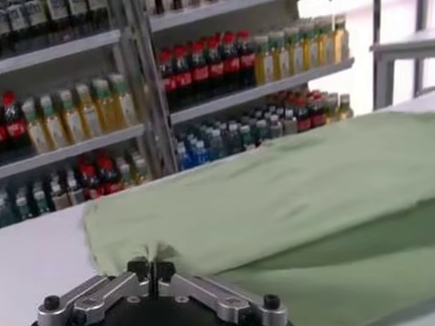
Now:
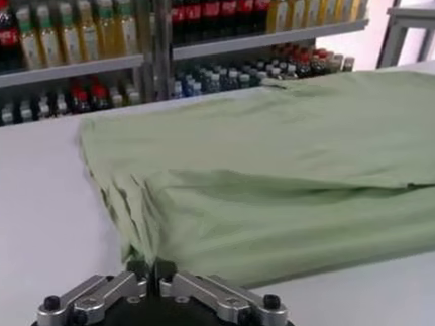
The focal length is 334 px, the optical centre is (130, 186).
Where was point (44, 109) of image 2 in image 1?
[56, 188]
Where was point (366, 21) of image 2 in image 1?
[352, 59]
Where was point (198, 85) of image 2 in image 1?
[201, 143]
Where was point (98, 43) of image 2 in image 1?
[99, 121]
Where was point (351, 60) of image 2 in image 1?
[346, 96]
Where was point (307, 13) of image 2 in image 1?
[293, 62]
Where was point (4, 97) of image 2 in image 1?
[17, 182]
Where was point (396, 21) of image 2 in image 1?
[381, 56]
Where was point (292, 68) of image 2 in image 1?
[289, 113]
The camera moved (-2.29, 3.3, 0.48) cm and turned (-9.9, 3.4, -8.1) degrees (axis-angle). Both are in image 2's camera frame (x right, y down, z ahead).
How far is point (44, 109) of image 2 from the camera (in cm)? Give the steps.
Match in image 1: (56, 188)
Lens distortion: small
Without the rotation = (56, 188) rotated by (9.9, -3.4, 8.1) degrees = (38, 117)
Parallax in y = 117 − 109 = 8 px, too small to triangulate
Depth by eye ≈ 130.7 cm
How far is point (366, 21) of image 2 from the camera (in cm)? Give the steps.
Match in image 1: (352, 59)
Lens distortion: small
Without the rotation = (352, 59) rotated by (9.9, -3.4, 8.1) degrees = (360, 28)
Parallax in y = 28 − 21 = 7 px, too small to triangulate
Depth by eye ≈ 140.8 cm
